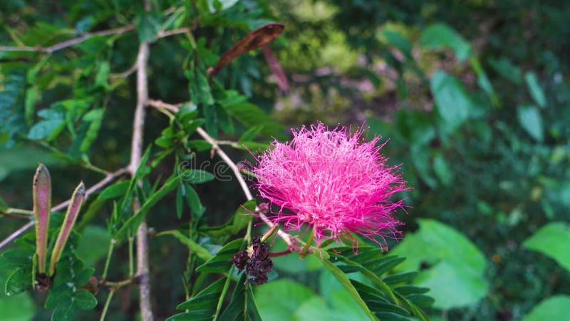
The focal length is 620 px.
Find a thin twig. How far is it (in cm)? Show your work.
Location: (228, 162)
Endpoints: (152, 99), (292, 245)
Size in the image = √((292 − 152)² + (245 − 99)²) = 202 px
Actual size ≈ 8.3 cm
Depth = focal length × actual size / size in the image = 620 × 8.3 / 202 = 25.5 cm
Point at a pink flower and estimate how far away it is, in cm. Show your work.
Location: (331, 185)
Endpoints: (257, 159), (401, 206)
Size in the image = √((401 − 257)² + (206 − 159)²) = 151 px
Actual size ≈ 6.1 cm
Depth = focal length × actual size / size in the image = 620 × 6.1 / 151 = 25.0 cm
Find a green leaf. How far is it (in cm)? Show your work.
Location: (444, 264)
Endpoints: (408, 233), (479, 299)
Size in the image = √((479 − 408)² + (299 − 233)²) = 97 px
Actual size ≈ 6.7 cm
Depth = focal length × actual size / size in the image = 620 × 6.7 / 97 = 42.8 cm
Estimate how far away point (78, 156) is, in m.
0.314
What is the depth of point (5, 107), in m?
0.329
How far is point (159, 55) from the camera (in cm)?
45.4
